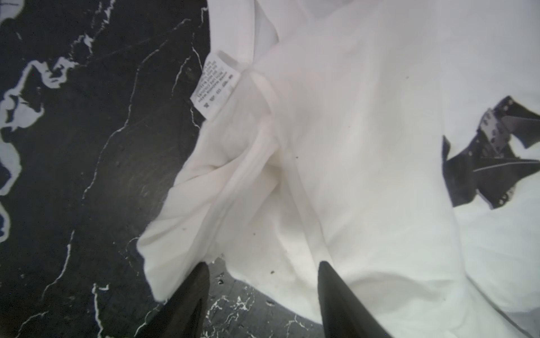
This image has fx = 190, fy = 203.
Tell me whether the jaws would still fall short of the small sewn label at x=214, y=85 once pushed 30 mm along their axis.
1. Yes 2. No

1. Yes

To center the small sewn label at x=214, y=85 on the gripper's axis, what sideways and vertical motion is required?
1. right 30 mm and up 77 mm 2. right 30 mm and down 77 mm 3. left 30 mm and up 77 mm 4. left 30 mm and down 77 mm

3. left 30 mm and up 77 mm

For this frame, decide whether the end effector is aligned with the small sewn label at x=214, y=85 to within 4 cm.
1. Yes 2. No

2. No

